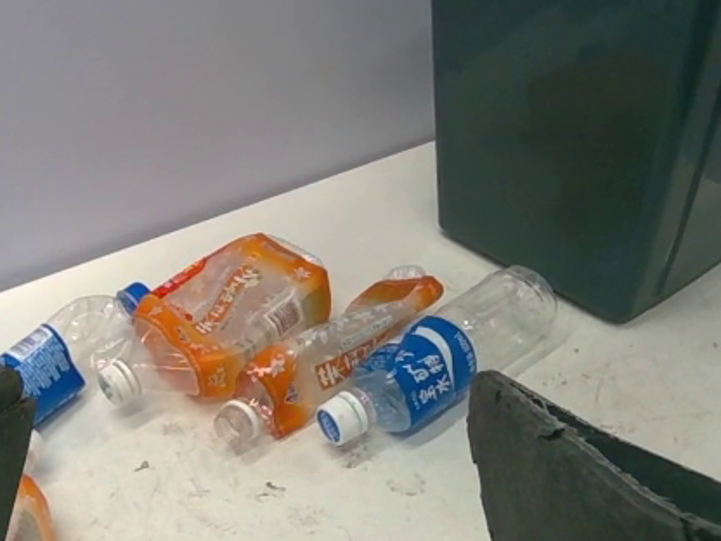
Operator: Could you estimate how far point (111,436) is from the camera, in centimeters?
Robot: approx. 53.7cm
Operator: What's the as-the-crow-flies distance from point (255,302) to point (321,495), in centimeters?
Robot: approx. 15.8cm
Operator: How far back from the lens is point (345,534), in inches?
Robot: approx. 18.6in
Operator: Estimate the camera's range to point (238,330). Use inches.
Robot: approx. 22.2in
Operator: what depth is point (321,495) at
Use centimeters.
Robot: approx. 49.7cm
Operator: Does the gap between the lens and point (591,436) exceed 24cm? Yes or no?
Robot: no
